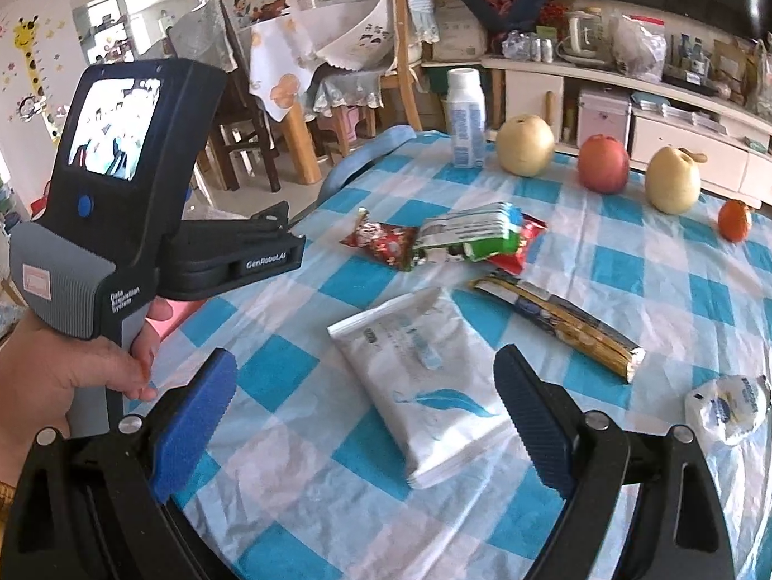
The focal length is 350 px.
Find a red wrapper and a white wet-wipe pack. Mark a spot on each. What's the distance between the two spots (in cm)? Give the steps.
Red wrapper: pixel (389, 244), depth ≈ 32.4 cm
White wet-wipe pack: pixel (420, 360), depth ≈ 21.9 cm
Offset across the image ≈ 8.2 cm
Depth offset = 32.4 - 21.9 = 10.5 cm
Distance = √(offset across the image² + depth offset²) = √(8.2² + 10.5²) = 13.3 cm
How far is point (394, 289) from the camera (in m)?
0.302
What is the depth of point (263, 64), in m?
1.160
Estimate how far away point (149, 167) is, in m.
0.106
